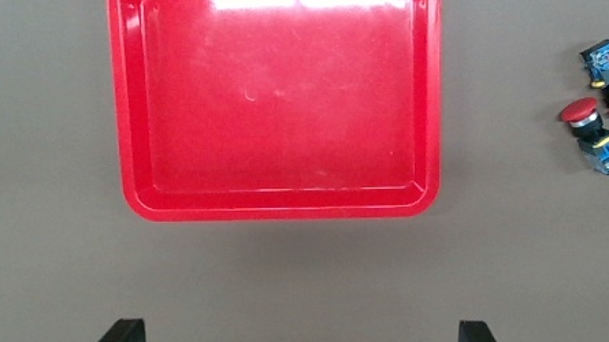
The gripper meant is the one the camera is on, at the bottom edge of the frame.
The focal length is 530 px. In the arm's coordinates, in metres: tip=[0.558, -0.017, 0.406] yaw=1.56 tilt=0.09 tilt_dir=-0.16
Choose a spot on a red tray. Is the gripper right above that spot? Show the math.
Red tray: pixel (275, 84)
Going straight down, the gripper lands at: (332, 122)
Error right in the image ≈ -0.058 m
Error up in the image ≈ 0.042 m
Image right, in the arm's axes = (cos(yaw), sin(yaw)) = (cos(1.56), sin(1.56)) = (0.011, 1.000)
Image up, in the arm's axes = (-sin(yaw), cos(yaw)) = (-1.000, 0.011)
Move = error right · image right + error up · image up = -0.058 · (0.011, 1.000) + 0.042 · (-1.000, 0.011) = (-0.043, -0.058) m
Goal = tip + move = (0.558, -0.017) + (-0.043, -0.058) = (0.515, -0.075) m
Length of the move = √((-0.043)² + (-0.058)²) = 0.072 m
Lined up (within 0.02 m)? 0.072 ≥ 0.02, so no
